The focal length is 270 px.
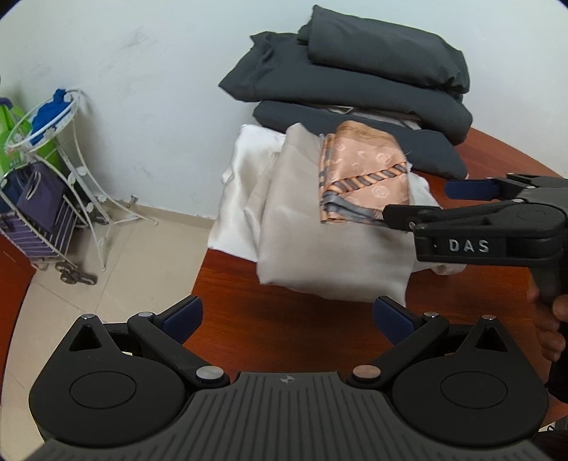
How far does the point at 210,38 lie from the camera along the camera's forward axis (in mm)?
509

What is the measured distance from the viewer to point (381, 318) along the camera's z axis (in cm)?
12.7

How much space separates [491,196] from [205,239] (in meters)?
1.173

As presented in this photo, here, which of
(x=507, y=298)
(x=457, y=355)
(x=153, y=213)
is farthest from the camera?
(x=153, y=213)

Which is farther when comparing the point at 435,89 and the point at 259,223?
the point at 435,89

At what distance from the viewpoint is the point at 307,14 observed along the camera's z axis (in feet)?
1.414

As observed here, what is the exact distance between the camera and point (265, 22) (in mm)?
462

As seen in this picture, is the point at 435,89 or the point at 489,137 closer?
the point at 435,89

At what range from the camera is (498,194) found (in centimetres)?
18.2

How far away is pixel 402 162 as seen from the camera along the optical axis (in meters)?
0.283

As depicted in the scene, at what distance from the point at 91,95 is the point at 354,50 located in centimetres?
91.0

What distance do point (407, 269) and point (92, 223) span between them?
1445 mm

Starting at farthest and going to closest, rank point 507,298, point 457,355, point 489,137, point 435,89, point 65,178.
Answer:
point 65,178 → point 489,137 → point 435,89 → point 507,298 → point 457,355

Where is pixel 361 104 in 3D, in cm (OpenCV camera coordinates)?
(11.7, -21.1, 38.7)

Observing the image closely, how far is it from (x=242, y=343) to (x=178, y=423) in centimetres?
23.3

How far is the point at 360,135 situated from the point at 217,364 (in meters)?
0.310

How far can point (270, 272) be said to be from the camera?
0.237m

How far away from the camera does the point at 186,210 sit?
118.2 centimetres

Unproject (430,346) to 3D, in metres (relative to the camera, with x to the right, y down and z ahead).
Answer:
(0.047, 0.037, 0.074)

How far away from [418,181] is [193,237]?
1.064 m

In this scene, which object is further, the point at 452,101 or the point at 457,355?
the point at 452,101

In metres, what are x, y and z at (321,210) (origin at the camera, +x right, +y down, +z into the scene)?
(0.034, -0.024, 0.277)

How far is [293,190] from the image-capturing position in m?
0.281
